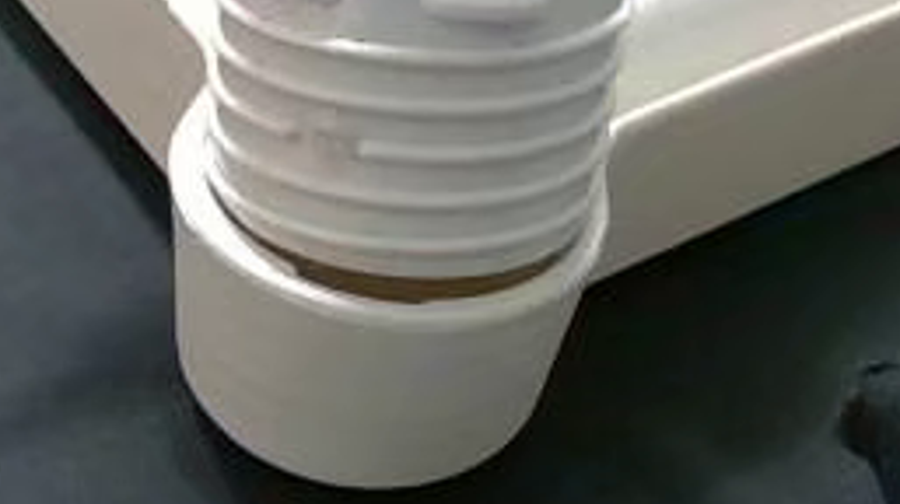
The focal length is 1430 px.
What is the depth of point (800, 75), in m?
0.191
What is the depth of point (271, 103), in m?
0.137
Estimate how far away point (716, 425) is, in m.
0.192
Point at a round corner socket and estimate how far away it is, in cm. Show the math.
Location: (372, 393)
Edge pixels: (175, 271), (554, 357)
Size in the image = sqrt((554 - 175)**2 + (357 - 271)**2) = 389 px
Actual size ~ 4.5 cm
Distance from the camera = focal length * actual size / size in the image = 1430 * 4.5 / 389 = 16.5 cm
